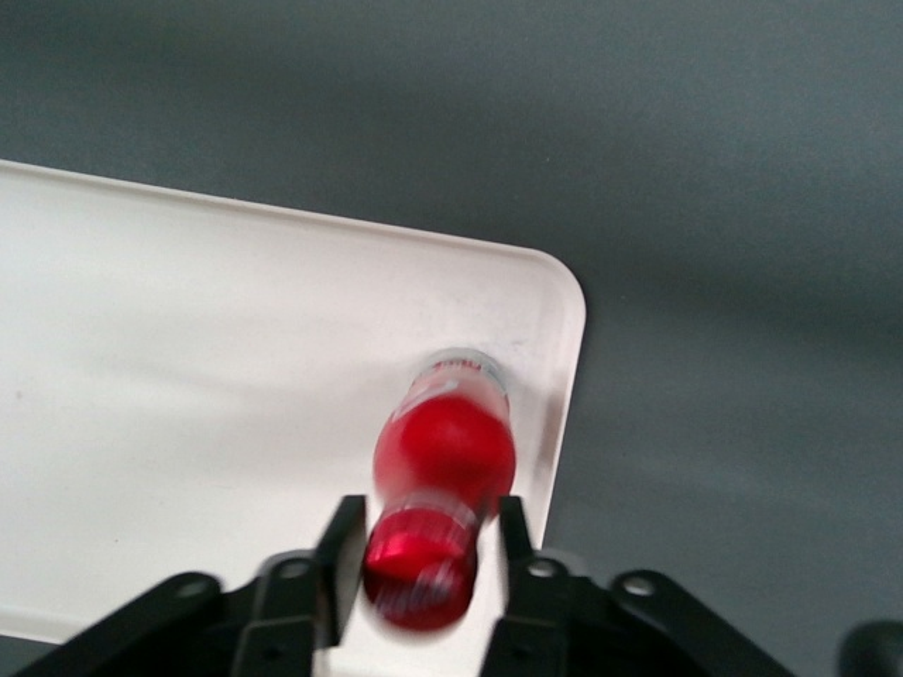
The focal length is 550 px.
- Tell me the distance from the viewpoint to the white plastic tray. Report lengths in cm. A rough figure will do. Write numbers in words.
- thirty-one centimetres
